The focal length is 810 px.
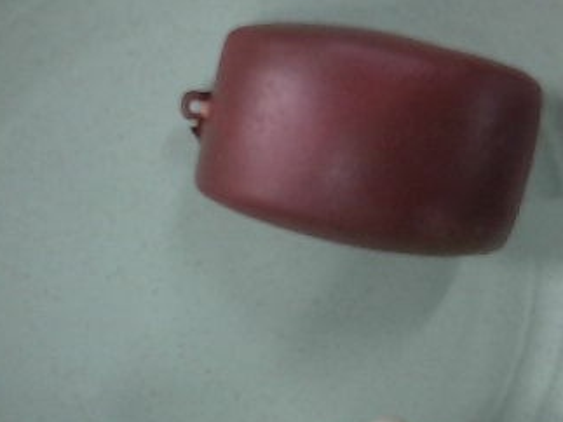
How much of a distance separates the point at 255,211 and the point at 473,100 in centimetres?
4.0

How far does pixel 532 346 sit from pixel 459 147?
0.224ft

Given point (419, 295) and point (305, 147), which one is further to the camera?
point (419, 295)

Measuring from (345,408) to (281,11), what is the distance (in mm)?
85

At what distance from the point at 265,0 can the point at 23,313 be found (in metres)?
0.077

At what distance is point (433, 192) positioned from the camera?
131 mm

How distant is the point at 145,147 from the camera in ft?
0.517

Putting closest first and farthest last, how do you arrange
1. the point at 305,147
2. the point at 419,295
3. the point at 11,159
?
the point at 305,147, the point at 11,159, the point at 419,295

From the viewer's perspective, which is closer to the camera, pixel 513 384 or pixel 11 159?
pixel 11 159

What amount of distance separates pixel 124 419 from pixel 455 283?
7.5cm

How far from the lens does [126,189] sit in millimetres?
158

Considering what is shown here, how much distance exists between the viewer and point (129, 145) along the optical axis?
0.157m

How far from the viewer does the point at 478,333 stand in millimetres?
177

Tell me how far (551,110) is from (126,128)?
8.7 centimetres

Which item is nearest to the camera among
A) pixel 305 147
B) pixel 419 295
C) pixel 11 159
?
pixel 305 147

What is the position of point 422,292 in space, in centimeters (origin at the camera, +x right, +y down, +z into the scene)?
(3.1, 1.8, 17.4)

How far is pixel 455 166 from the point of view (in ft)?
0.429

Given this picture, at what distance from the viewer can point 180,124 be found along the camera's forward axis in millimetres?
158

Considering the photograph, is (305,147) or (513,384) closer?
(305,147)

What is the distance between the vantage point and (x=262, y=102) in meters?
0.132

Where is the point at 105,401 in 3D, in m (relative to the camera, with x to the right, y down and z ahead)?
(-0.035, 0.038, 0.165)

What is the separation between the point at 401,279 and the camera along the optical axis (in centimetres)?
17.3

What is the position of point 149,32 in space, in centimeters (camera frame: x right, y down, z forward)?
(-2.5, -3.4, 15.4)
